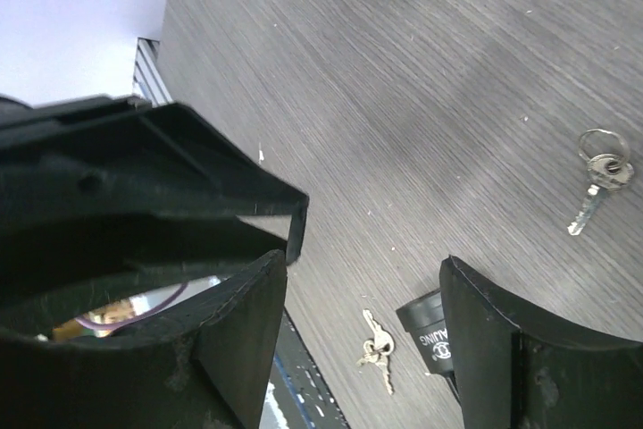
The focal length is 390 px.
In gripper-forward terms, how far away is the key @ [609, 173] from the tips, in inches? approximately 1.9 inches
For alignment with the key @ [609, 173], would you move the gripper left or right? right
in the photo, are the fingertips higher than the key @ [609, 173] no
